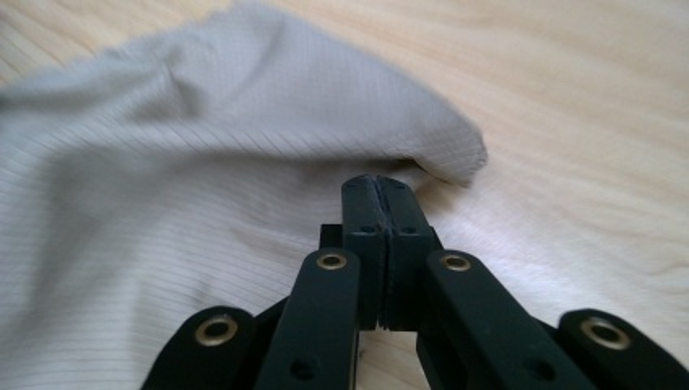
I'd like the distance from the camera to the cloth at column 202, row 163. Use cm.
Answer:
12.4 cm
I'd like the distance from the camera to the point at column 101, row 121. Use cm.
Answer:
13.6 cm
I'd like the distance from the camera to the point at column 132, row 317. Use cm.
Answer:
12.2 cm
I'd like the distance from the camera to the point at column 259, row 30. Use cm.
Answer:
16.6 cm
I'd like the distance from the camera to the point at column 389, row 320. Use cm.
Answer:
8.1 cm
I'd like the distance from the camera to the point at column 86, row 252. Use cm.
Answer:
11.7 cm
